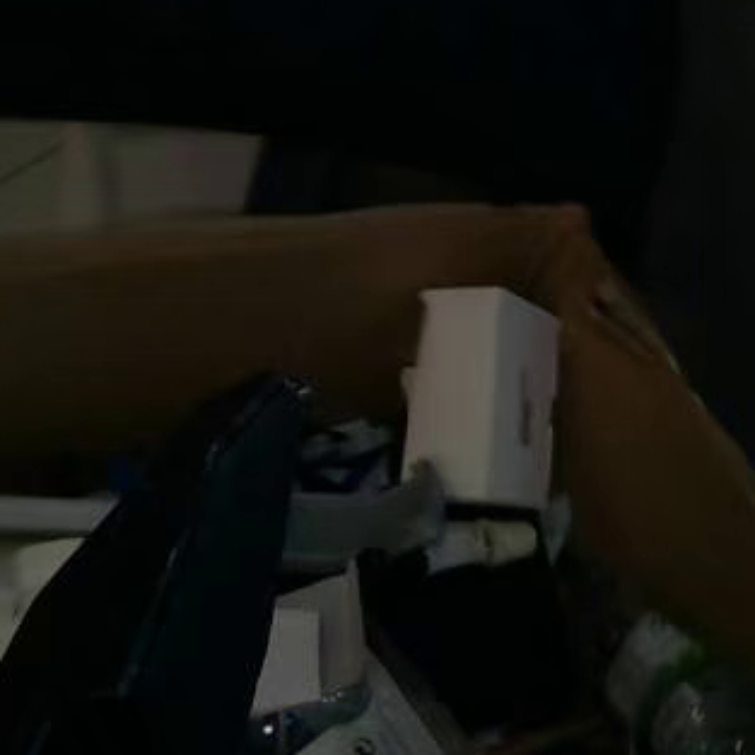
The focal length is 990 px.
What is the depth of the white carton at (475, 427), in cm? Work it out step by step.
True span ≈ 8.4 cm
Endpoints: (470, 505), (486, 289)
Span in pixels = sqrt((486 - 470)^2 + (505 - 289)^2) = 217 px
Depth = focal length * true span / span in pixels = 990 * 8.4 / 217 = 38.3 cm
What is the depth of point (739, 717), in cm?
35.3
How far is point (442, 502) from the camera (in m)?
0.370
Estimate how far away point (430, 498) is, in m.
0.364
